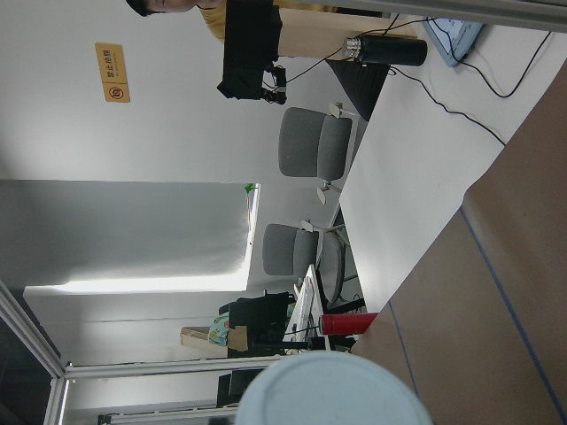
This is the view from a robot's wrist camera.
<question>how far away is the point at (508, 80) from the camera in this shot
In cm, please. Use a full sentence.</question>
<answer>Measured from the camera, the point at (508, 80) is 82.3 centimeters away.</answer>
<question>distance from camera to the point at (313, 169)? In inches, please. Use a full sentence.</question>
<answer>In this image, the depth of the point at (313, 169) is roughly 104.1 inches.</answer>
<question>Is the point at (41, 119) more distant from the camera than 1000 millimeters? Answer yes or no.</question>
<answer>yes</answer>
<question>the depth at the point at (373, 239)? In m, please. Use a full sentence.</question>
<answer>The range from the camera to the point at (373, 239) is 1.463 meters.</answer>
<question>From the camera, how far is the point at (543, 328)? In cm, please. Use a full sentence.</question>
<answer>The point at (543, 328) is at a depth of 60.8 centimeters.</answer>
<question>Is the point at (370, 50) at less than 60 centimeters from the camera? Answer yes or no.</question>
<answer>no</answer>
